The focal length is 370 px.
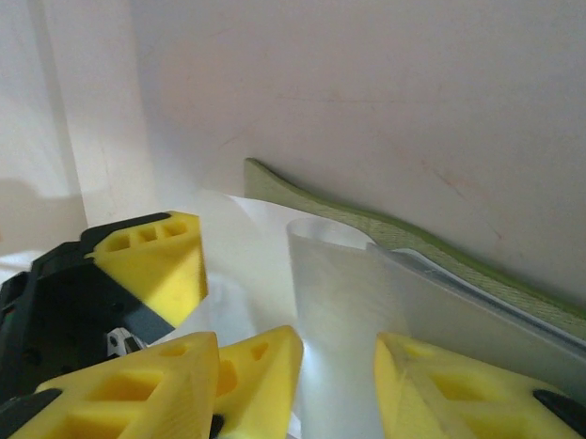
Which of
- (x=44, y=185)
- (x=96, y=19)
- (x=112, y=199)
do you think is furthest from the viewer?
(x=44, y=185)

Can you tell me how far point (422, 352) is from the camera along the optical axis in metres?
0.08

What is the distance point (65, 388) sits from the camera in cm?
6.4

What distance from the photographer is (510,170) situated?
7.9 centimetres

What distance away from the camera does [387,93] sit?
9.9 centimetres

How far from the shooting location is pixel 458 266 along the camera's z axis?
91 mm

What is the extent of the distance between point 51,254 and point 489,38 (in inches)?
6.78

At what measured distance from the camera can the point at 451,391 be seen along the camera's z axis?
0.07 meters

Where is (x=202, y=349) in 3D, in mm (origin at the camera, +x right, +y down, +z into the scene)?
(-20, 29, 81)

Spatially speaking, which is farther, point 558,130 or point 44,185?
point 44,185

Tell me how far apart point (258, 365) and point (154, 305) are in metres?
0.08

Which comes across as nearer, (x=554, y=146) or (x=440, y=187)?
(x=554, y=146)

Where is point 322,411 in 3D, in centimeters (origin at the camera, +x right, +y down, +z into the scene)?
(1.2, 8.1, 15.6)

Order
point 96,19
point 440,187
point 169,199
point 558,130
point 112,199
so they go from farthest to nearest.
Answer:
point 112,199
point 96,19
point 169,199
point 440,187
point 558,130

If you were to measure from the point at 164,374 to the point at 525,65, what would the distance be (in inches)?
3.64

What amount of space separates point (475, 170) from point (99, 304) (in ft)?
0.51

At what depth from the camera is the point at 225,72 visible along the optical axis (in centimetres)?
16.1

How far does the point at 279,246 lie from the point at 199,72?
9.5cm

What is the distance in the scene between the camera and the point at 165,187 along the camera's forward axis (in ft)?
0.84

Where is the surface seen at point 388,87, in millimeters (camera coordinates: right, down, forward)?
(25, -35, 98)

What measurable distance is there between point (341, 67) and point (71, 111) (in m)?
0.49

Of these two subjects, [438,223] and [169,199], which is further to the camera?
[169,199]

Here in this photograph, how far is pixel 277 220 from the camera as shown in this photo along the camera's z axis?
152 mm
